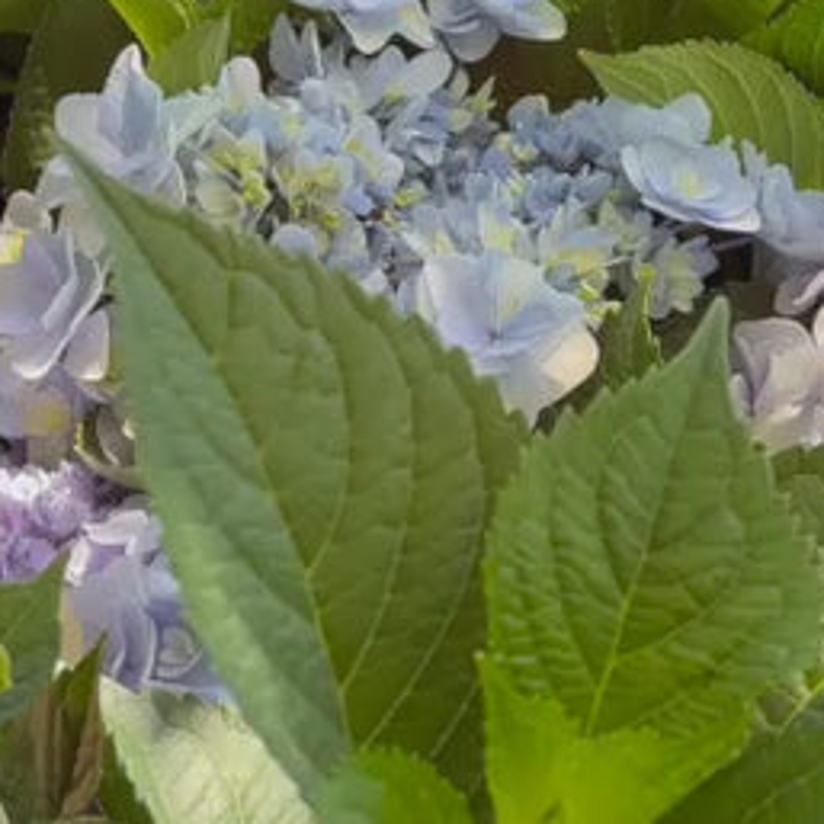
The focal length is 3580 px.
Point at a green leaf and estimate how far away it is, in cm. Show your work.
Position in the image: (306, 482)
Opposite edges: (81, 161), (440, 758)
Span in pixels = √((440 − 81)² + (758 − 161)²) = 697 px
True span ≈ 12.4 cm
Distance from the camera = focal length × true span / span in pixels = 3580 × 12.4 / 697 = 63.7 cm
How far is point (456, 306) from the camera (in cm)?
83.7
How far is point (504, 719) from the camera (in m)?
0.628
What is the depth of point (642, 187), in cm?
88.4
